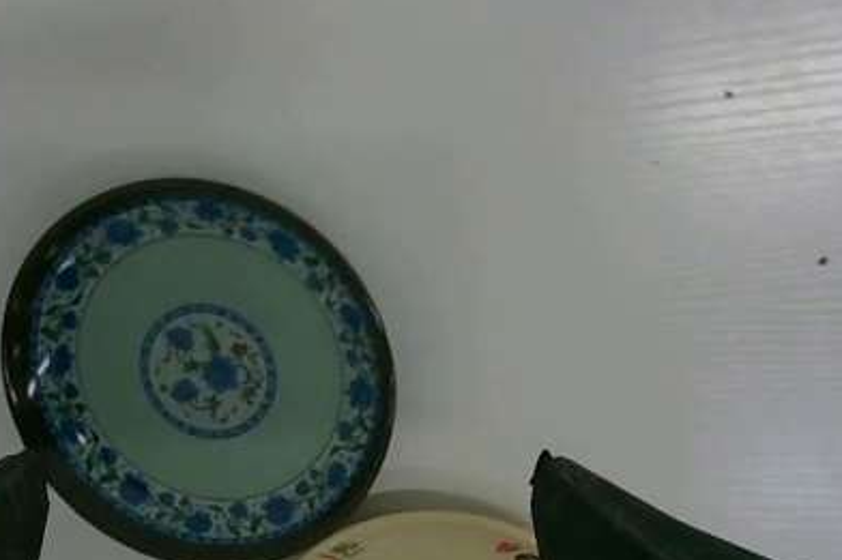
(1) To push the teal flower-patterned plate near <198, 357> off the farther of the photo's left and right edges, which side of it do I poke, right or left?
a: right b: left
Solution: b: left
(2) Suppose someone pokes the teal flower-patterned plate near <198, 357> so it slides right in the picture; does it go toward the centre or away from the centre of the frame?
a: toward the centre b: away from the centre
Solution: a: toward the centre
